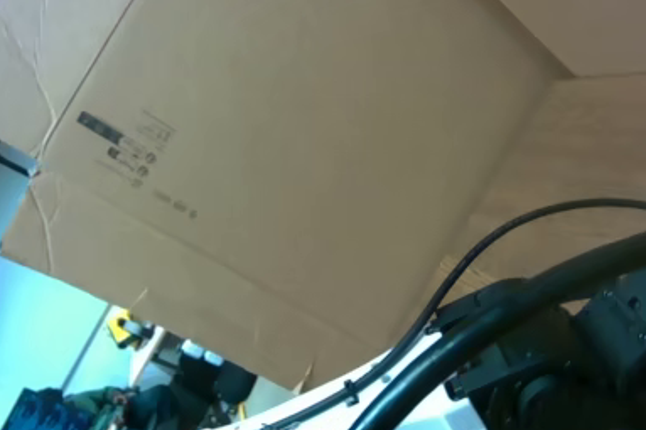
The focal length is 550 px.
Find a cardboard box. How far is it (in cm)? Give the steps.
Position in the image: (301, 105)
Edges: (109, 34), (446, 243)
Span in the image = √((446 - 109)² + (243 - 34)²) = 397 px
Actual span ≈ 65.5 cm
Distance = focal length · actual span / span in the image = 550 · 65.5 / 397 = 90.7 cm
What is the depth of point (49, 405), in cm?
230.6
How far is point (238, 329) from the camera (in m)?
0.935
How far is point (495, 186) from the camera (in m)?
1.010
